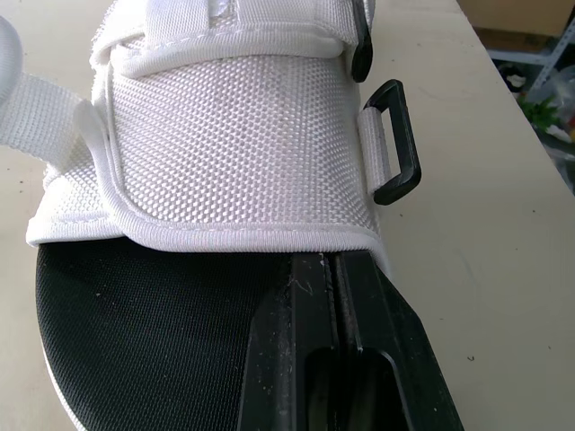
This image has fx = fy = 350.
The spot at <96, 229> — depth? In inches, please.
It's 3.6 inches away.
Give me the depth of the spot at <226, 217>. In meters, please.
It's 0.080 meters away.
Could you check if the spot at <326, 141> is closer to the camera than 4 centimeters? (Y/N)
N
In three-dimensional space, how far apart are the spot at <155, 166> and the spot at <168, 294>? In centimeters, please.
They're about 3.3 centimeters apart.
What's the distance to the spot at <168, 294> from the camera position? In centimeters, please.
Approximately 9.2 centimeters.
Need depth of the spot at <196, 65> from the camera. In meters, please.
0.097 meters or so.
